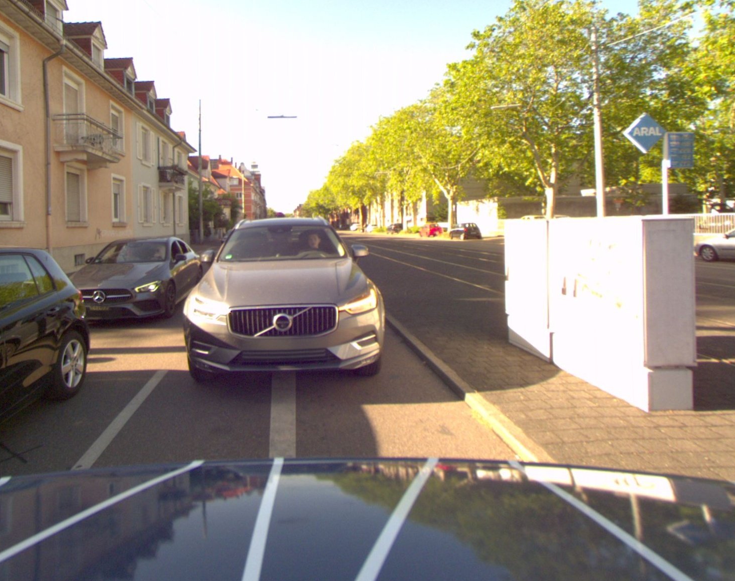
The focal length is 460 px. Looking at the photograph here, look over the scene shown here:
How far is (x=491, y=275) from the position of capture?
13.5m

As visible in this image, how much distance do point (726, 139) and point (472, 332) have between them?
163 ft

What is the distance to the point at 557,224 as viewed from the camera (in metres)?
35.5

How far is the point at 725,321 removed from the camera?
7828 mm

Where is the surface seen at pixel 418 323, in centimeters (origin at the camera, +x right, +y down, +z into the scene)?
(69, 48, 739)

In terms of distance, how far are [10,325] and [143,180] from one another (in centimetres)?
2090

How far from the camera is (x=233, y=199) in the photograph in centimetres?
5866

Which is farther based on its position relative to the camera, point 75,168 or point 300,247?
point 75,168

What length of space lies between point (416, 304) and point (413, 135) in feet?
118

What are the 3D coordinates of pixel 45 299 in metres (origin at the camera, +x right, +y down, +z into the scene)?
(-2.93, 0.11, 3.72)

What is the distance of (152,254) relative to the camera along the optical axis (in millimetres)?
9900

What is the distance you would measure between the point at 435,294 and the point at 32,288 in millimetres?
7950

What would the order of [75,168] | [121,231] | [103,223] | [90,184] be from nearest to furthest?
[75,168], [90,184], [103,223], [121,231]

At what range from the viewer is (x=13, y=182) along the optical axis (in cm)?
1054

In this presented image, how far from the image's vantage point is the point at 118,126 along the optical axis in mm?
18113

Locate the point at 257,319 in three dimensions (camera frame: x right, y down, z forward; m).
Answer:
(-0.96, 0.25, 3.85)

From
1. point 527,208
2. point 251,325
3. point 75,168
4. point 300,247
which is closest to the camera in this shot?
point 251,325

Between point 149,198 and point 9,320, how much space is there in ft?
71.2

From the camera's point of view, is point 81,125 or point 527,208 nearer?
point 81,125

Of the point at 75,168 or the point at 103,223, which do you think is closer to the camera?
the point at 75,168

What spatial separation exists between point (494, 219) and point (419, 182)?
10.2m

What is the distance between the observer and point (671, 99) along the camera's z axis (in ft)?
90.9

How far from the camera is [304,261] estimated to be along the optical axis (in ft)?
20.1
